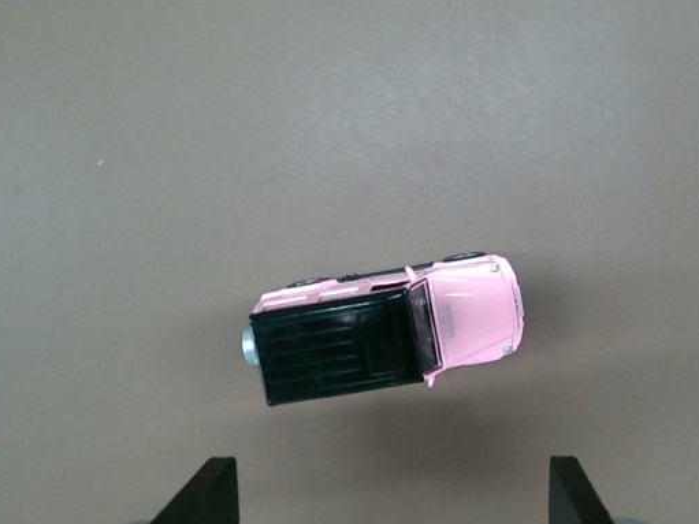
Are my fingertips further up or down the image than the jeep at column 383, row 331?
down
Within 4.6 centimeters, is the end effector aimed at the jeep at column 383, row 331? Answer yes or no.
yes
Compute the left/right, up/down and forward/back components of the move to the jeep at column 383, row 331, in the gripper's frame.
left: 0.9 centimeters / up: 2.9 centimeters / forward: 6.8 centimeters
